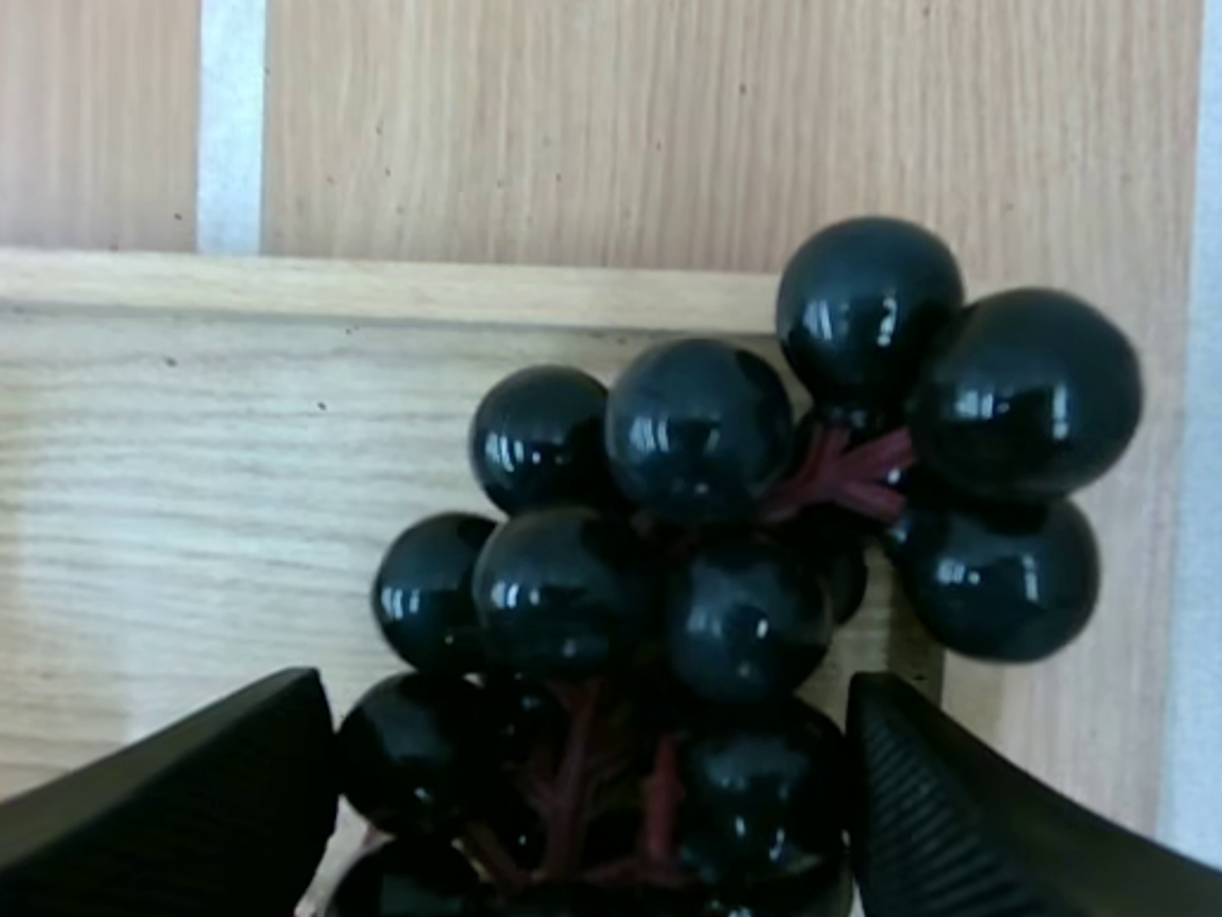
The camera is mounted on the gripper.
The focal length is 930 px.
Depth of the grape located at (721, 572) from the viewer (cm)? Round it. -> 10 cm
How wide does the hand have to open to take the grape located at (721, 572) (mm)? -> 18 mm
